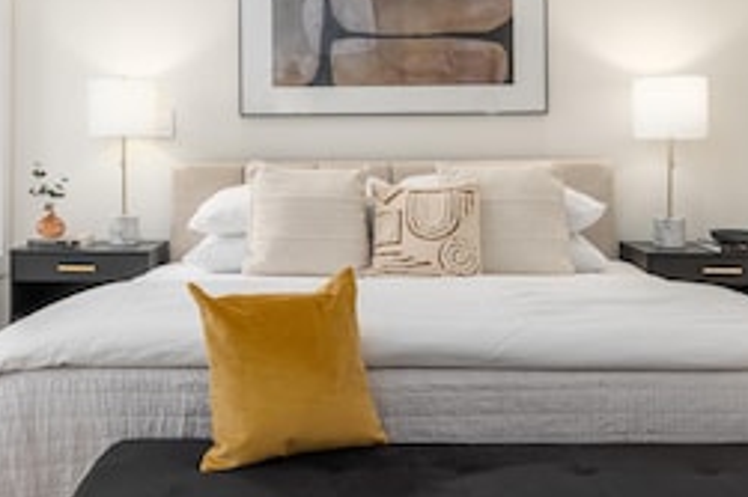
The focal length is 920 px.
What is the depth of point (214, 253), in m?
3.725
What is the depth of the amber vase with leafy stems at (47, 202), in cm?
436.3
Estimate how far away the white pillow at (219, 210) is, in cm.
383.4
